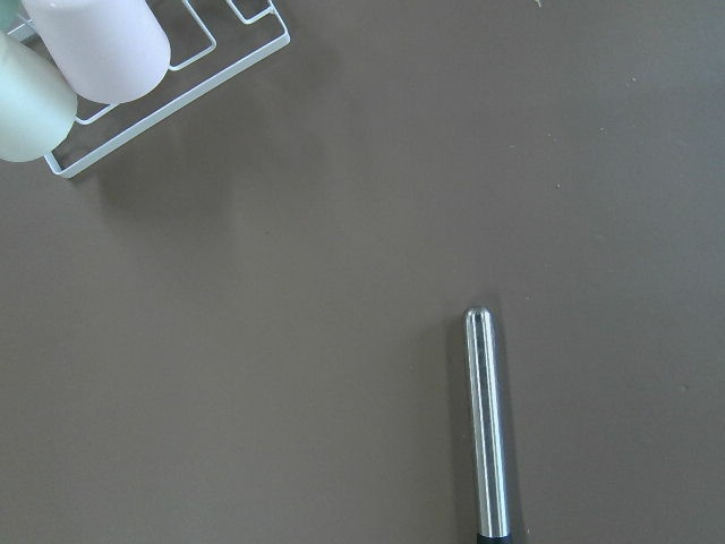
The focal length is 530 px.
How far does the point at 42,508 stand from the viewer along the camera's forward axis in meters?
0.438

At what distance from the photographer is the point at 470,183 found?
436 mm

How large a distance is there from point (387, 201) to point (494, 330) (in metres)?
0.137

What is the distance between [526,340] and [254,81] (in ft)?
1.032

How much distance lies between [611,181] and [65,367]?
0.480 meters

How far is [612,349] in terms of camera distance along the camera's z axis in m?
0.423

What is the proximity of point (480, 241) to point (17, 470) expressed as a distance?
0.433 meters

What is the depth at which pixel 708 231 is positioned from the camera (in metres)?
0.424

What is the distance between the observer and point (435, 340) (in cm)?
43.0

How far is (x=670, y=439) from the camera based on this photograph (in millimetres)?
416

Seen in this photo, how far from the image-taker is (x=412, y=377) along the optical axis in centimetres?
42.9

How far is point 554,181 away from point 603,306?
0.108 m

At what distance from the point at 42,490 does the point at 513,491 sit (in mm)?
389

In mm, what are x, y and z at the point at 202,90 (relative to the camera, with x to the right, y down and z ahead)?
(-137, -158, 449)

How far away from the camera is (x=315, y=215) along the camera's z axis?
44.0 centimetres

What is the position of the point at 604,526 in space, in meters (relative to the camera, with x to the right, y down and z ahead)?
(0.191, 0.199, 0.415)

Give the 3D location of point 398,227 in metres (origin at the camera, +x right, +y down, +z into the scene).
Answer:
(0.029, -0.040, 0.436)

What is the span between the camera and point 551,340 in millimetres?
425
